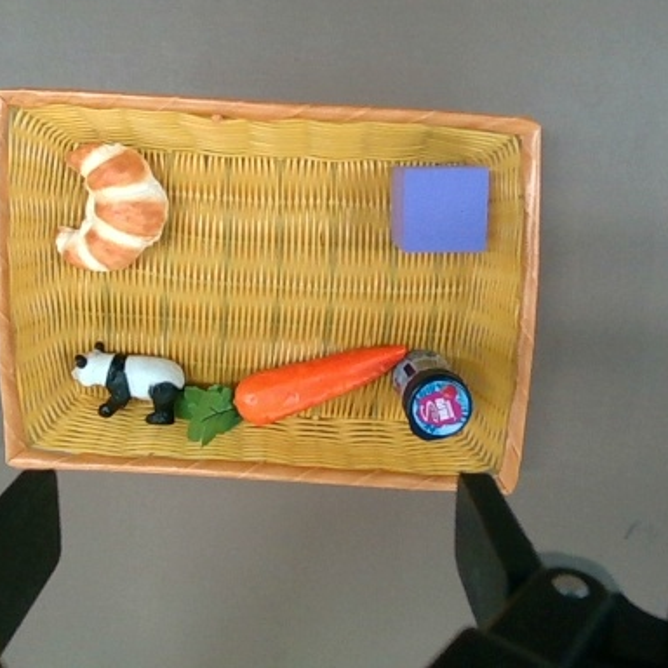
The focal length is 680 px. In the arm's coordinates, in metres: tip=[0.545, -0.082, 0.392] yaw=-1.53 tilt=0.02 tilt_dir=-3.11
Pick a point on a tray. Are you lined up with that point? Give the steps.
Tray: pixel (277, 267)
Going straight down, the gripper lands at: (287, 281)
Gap right in the picture ≈ -0.009 m
Gap up in the picture ≈ 0.011 m
Picture right, in the arm's axes = (cos(yaw), sin(yaw)) = (cos(-1.53), sin(-1.53)) = (0.041, -0.999)
Picture up, in the arm's axes = (-sin(yaw), cos(yaw)) = (0.999, 0.041)
Move = gap right · picture right + gap up · picture up = -0.009 · (0.041, -0.999) + 0.011 · (0.999, 0.041) = (0.011, 0.009) m
Goal = tip + move = (0.545, -0.082) + (0.011, 0.009) = (0.556, -0.073) m
Length of the move = √(0.011² + 0.009²) = 0.014 m
Lined up (within 0.02 m)? 0.014 < 0.02, so yes
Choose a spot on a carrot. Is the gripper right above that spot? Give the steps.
Carrot: pixel (284, 390)
Going straight down, the gripper lands at: (287, 281)
Gap right in the picture ≈ -0.003 m
Gap up in the picture ≈ -0.083 m
Picture right, in the arm's axes = (cos(yaw), sin(yaw)) = (cos(-1.53), sin(-1.53)) = (0.041, -0.999)
Picture up, in the arm's axes = (-sin(yaw), cos(yaw)) = (0.999, 0.041)
Move = gap right · picture right + gap up · picture up = -0.003 · (0.041, -0.999) + (-0.083) · (0.999, 0.041) = (-0.083, 0.000) m
Goal = tip + move = (0.545, -0.082) + (-0.083, 0.000) = (0.462, -0.082) m
Length of the move = √((-0.083)² + 0.000²) = 0.083 m
Lined up (within 0.02 m)? 0.083 ≥ 0.02, so no
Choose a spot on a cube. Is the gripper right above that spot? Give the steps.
Cube: pixel (439, 202)
Going straight down, the gripper lands at: (287, 281)
Gap right in the picture ≈ 0.111 m
Gap up in the picture ≈ 0.064 m
Picture right, in the arm's axes = (cos(yaw), sin(yaw)) = (cos(-1.53), sin(-1.53)) = (0.041, -0.999)
Picture up, in the arm's axes = (-sin(yaw), cos(yaw)) = (0.999, 0.041)
Move = gap right · picture right + gap up · picture up = 0.111 · (0.041, -0.999) + 0.064 · (0.999, 0.041) = (0.068, -0.108) m
Goal = tip + move = (0.545, -0.082) + (0.068, -0.108) = (0.613, -0.190) m
Length of the move = √(0.068² + (-0.108)²) = 0.128 m
Lined up (within 0.02 m)? 0.128 ≥ 0.02, so no
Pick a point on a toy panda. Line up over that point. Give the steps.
Toy panda: pixel (129, 376)
Going straight down, the gripper lands at: (287, 281)
Gap right in the picture ≈ -0.126 m
Gap up in the picture ≈ -0.071 m
Picture right, in the arm's axes = (cos(yaw), sin(yaw)) = (cos(-1.53), sin(-1.53)) = (0.041, -0.999)
Picture up, in the arm's axes = (-sin(yaw), cos(yaw)) = (0.999, 0.041)
Move = gap right · picture right + gap up · picture up = -0.126 · (0.041, -0.999) + (-0.071) · (0.999, 0.041) = (-0.076, 0.123) m
Goal = tip + move = (0.545, -0.082) + (-0.076, 0.123) = (0.469, 0.041) m
Length of the move = √((-0.076)² + 0.123²) = 0.145 m
Lined up to begin with (within 0.02 m)? 0.145 ≥ 0.02, so no
